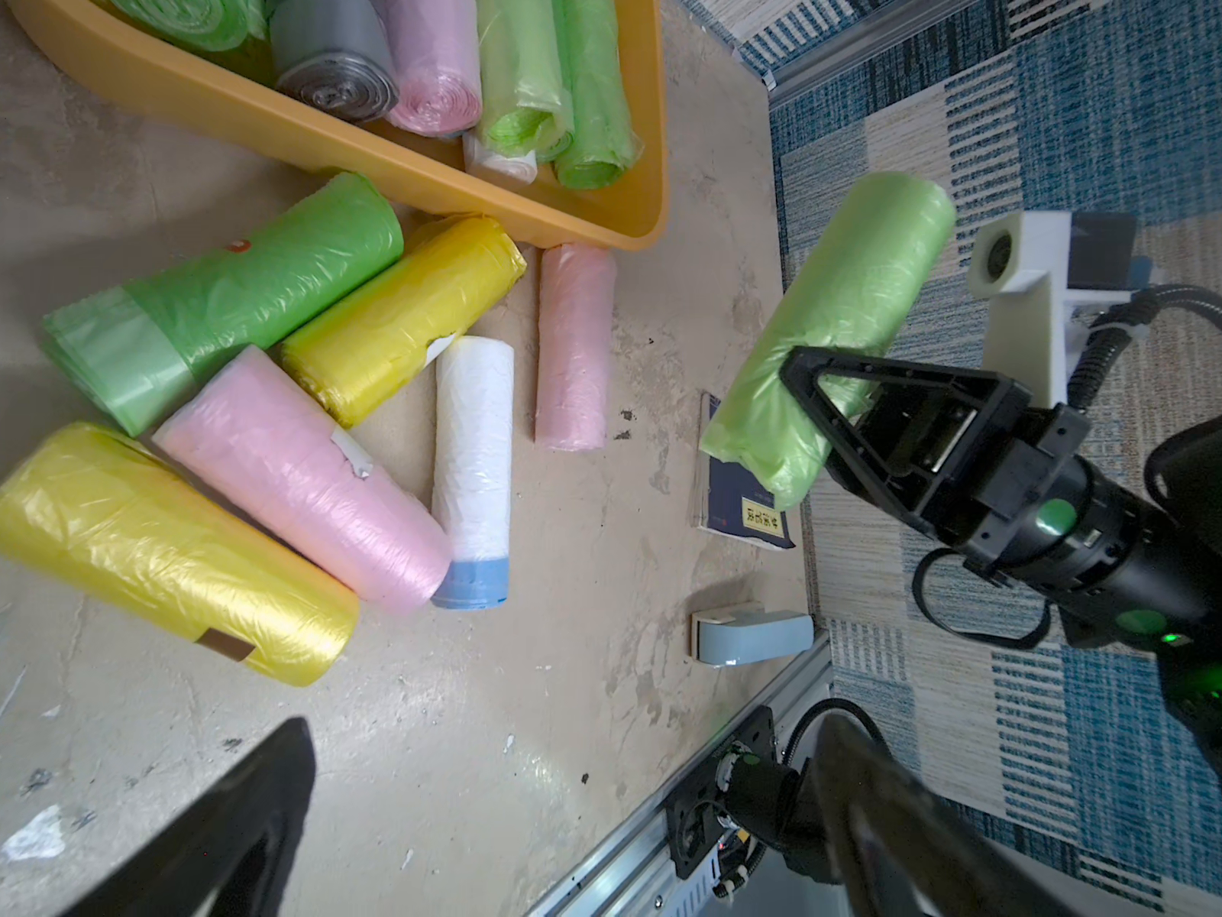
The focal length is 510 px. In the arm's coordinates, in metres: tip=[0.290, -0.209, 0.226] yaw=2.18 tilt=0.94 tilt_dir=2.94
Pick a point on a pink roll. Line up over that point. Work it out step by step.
Pink roll: at (253, 434)
Where the gripper would land: (288, 612)
Offset right in the image ≈ -0.018 m
Offset up in the image ≈ 0.067 m
Image right, in the arm's axes = (cos(yaw), sin(yaw)) = (cos(2.18), sin(2.18)) = (-0.572, 0.820)
Image up, in the arm's axes = (-sin(yaw), cos(yaw)) = (-0.820, -0.572)
Move = offset right · image right + offset up · image up = -0.018 · (-0.572, 0.820) + 0.067 · (-0.820, -0.572) = (-0.045, -0.053) m
Goal = tip + move = (0.290, -0.209) + (-0.045, -0.053) = (0.245, -0.262) m
Length of the move = √((-0.045)² + (-0.053)²) = 0.070 m
Already lined up (within 0.02 m)? 0.070 ≥ 0.02, so no
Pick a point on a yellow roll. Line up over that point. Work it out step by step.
Yellow roll: at (90, 513)
Where the gripper would land: (288, 612)
Offset right in the image ≈ -0.064 m
Offset up in the image ≈ 0.038 m
Image right, in the arm's axes = (cos(yaw), sin(yaw)) = (cos(2.18), sin(2.18)) = (-0.572, 0.820)
Image up, in the arm's axes = (-sin(yaw), cos(yaw)) = (-0.820, -0.572)
Move = offset right · image right + offset up · image up = -0.064 · (-0.572, 0.820) + 0.038 · (-0.820, -0.572) = (0.005, -0.074) m
Goal = tip + move = (0.290, -0.209) + (0.005, -0.074) = (0.295, -0.283) m
Length of the move = √(0.005² + (-0.074)²) = 0.074 m
Already lined up (within 0.02 m)? 0.074 ≥ 0.02, so no
